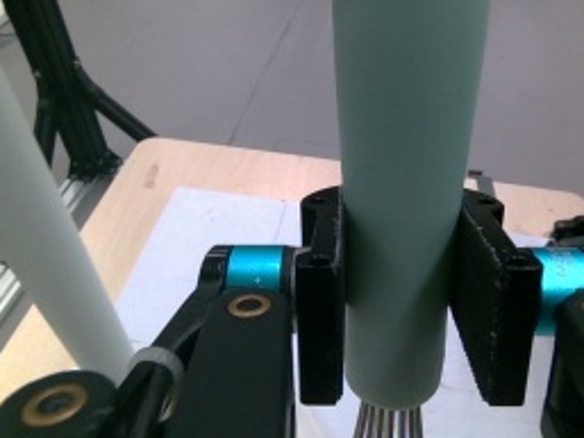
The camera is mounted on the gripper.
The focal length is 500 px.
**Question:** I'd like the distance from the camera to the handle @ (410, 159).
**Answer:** 81 millimeters.

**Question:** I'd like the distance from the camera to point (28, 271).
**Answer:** 138 millimeters.

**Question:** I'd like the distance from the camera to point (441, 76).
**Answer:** 74 millimeters.

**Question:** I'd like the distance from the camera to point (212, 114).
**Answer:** 1735 millimeters.

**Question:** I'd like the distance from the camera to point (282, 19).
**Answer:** 2201 millimeters.

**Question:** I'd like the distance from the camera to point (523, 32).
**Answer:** 2228 millimeters.

